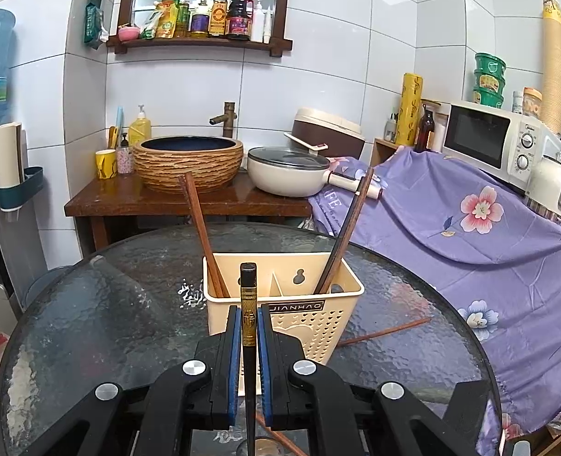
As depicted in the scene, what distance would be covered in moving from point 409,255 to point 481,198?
323 mm

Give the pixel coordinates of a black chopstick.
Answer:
[249,299]

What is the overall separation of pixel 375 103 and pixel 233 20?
0.795 metres

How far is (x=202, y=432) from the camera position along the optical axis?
0.236 meters

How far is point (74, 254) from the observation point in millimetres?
827

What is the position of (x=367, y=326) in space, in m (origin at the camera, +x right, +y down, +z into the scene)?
(0.147, 0.159, 0.432)

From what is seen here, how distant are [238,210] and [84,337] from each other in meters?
0.598

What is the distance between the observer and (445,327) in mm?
442

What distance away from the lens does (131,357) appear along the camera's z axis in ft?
1.005

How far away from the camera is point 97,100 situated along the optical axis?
0.878 metres

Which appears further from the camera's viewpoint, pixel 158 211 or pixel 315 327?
pixel 158 211

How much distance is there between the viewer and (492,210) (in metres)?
0.708

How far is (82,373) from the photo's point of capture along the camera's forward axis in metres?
0.258

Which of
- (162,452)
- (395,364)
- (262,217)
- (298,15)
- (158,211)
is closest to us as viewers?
(162,452)

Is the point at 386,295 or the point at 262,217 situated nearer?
the point at 386,295

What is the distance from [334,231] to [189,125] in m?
0.759

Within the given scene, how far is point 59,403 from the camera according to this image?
0.207 metres

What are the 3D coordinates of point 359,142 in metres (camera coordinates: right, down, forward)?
(0.336, -0.355, 1.123)
